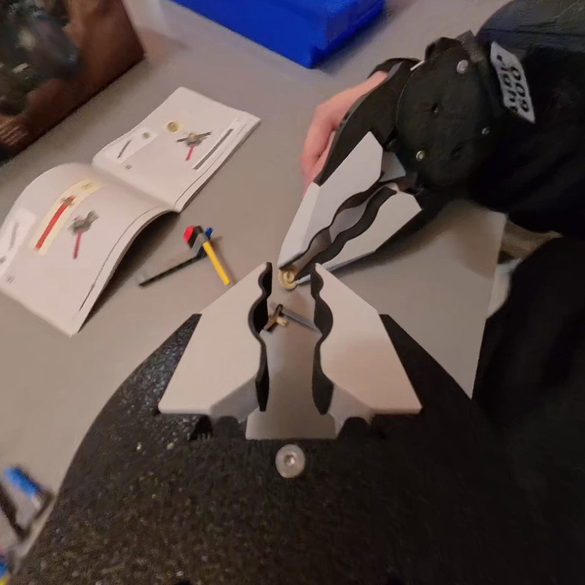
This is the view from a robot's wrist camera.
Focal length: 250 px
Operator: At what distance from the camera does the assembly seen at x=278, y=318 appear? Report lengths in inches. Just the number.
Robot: 7
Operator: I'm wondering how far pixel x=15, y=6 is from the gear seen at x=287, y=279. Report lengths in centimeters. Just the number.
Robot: 30
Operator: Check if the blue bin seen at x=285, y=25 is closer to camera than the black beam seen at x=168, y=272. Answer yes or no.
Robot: no
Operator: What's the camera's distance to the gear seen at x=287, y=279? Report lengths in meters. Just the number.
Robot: 0.19
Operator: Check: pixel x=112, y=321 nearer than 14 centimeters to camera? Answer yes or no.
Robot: no
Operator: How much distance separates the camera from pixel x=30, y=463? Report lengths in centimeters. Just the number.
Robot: 15
